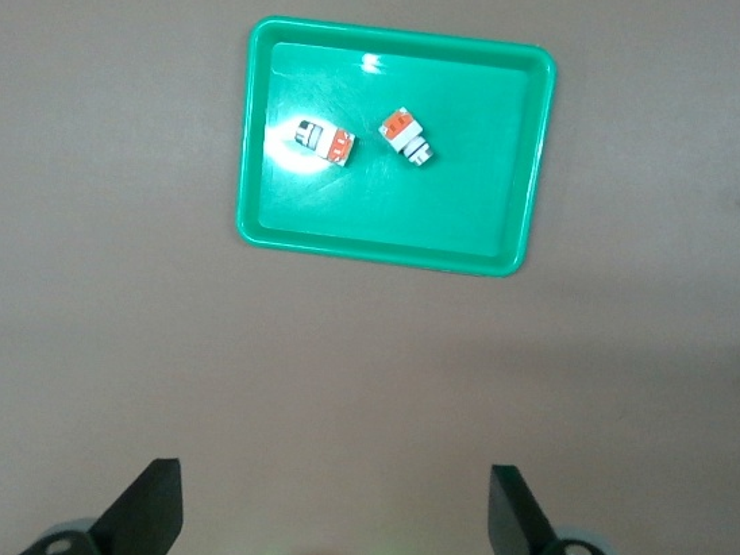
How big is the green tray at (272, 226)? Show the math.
Actual size: about 33.7 cm
Edge pixels: (242, 130), (540, 164)
Apparent size = sqrt((540 - 242)^2 + (164 - 130)^2) = 300 px
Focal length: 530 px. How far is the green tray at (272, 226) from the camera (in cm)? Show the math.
Distance = focal length * actual size / apparent size = 530 * 33.7 / 300 = 59.5 cm
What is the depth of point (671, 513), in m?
0.684
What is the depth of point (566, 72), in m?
0.586
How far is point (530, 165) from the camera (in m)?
0.587
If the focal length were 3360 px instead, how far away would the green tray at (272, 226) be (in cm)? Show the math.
Distance = focal length * actual size / apparent size = 3360 * 33.7 / 300 = 377.4 cm
